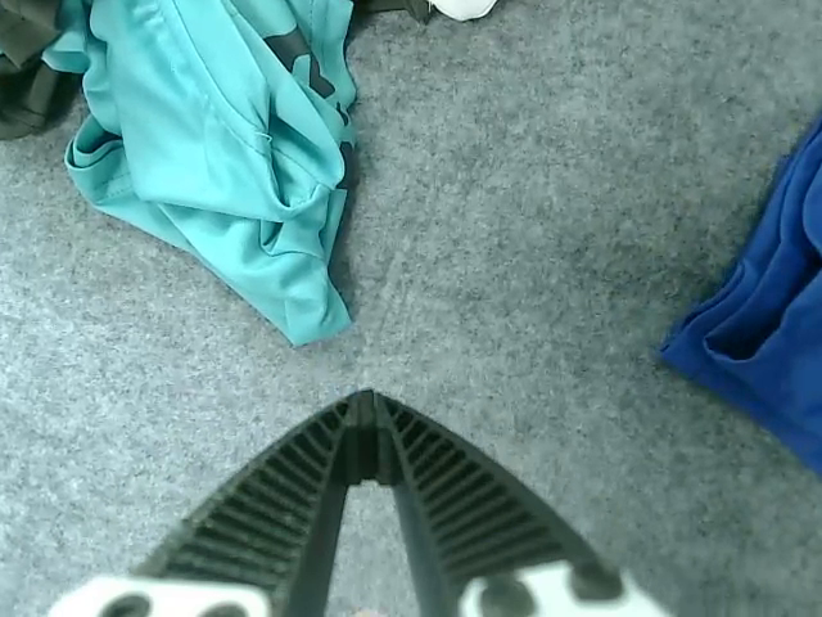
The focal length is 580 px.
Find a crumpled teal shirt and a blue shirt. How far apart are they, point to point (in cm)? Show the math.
Crumpled teal shirt: pixel (218, 154), depth ~ 23.4 cm
Blue shirt: pixel (771, 321), depth ~ 24.3 cm
Difference in the image plane ~ 23.8 cm
Depth difference = 24.3 - 23.4 = 0.9 cm
Total distance = sqrt(difference in the image plane**2 + depth difference**2) = sqrt(23.8**2 + 0.9**2) = 23.8 cm
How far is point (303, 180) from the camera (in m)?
0.232
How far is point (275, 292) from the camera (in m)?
0.242
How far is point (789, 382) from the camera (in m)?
0.238
